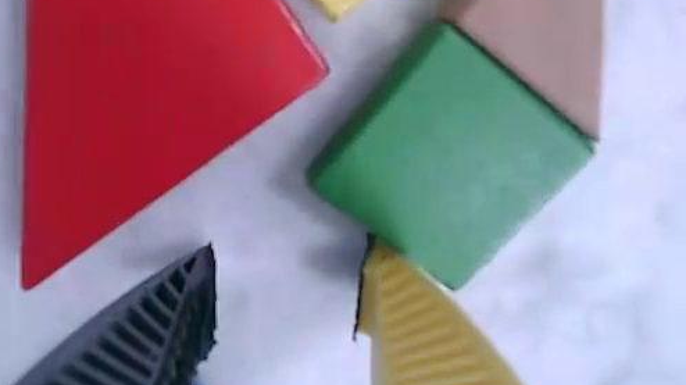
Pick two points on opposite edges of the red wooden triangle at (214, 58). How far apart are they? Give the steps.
Actual span: about 4.8 cm
Opposite edges: (27, 54), (322, 61)
Apparent span = sqrt((322 - 27)^2 + (61 - 54)^2) = 295 px
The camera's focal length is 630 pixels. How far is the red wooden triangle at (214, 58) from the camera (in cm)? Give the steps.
Depth = focal length * actual span / apparent span = 630 * 4.8 / 295 = 10.3 cm
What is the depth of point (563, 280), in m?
0.126
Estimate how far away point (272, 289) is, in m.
0.126
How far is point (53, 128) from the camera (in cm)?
10.6
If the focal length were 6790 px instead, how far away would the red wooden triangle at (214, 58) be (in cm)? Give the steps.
Depth = focal length * actual span / apparent span = 6790 * 4.8 / 295 = 110.5 cm
